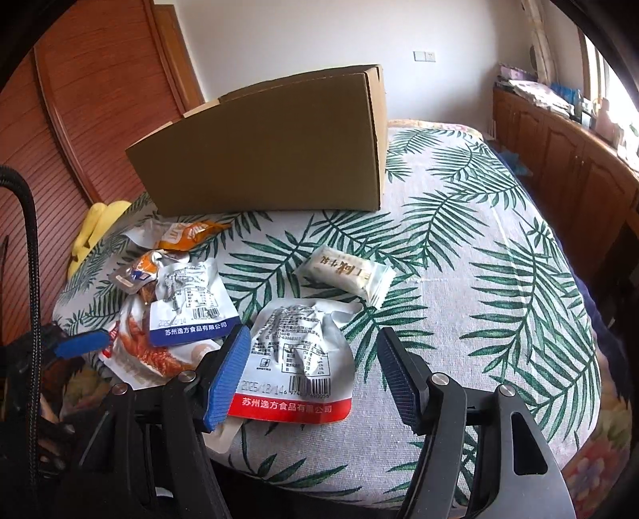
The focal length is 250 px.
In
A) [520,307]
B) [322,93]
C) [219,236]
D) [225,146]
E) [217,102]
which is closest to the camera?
[520,307]

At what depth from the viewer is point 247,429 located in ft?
0.362

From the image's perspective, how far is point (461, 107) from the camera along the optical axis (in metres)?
1.423

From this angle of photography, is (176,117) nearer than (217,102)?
No

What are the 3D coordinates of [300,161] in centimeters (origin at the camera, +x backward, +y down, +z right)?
(-19.3, -8.6, -1.0)

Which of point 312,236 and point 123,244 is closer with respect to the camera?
point 312,236

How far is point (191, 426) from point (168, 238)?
20.9cm

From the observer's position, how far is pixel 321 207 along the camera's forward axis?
22.7 centimetres

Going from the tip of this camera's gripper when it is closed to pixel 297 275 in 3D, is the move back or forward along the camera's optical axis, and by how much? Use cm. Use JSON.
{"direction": "forward", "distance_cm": 5.2}

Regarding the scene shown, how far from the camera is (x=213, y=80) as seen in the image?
1605 millimetres

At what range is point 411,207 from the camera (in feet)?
0.685

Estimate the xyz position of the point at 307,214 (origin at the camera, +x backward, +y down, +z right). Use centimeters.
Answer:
(-23.3, -4.9, -0.5)

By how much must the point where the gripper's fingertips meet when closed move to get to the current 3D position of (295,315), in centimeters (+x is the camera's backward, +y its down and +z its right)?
(-0.6, -0.9, -1.1)

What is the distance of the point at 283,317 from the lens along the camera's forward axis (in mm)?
136

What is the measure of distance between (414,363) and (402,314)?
0.199ft

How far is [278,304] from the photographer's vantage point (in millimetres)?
154

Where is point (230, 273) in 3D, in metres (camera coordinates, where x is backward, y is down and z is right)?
(-0.198, 0.007, -0.069)

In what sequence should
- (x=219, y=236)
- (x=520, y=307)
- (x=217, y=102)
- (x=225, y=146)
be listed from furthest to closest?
(x=217, y=102) → (x=219, y=236) → (x=225, y=146) → (x=520, y=307)

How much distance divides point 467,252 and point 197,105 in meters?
2.354

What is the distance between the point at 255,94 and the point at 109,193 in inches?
37.11

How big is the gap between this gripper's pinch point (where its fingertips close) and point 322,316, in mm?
10

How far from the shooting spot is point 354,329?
14.2 centimetres

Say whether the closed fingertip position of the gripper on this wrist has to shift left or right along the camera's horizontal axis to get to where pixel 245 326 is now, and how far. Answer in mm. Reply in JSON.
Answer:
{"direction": "left", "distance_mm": 33}

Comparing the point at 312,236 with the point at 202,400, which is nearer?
the point at 202,400

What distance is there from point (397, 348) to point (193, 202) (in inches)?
10.81

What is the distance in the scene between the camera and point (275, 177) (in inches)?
8.39

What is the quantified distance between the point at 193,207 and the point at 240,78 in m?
2.071
